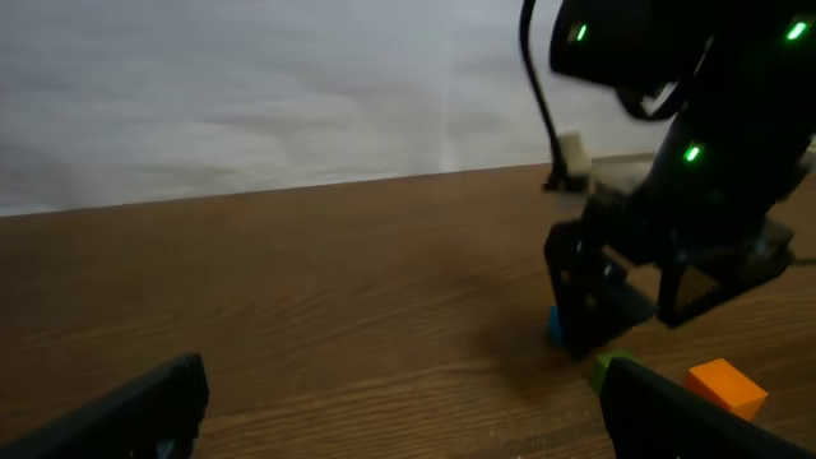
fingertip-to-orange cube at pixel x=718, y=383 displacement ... right 180mm / down 109mm / forward 106mm
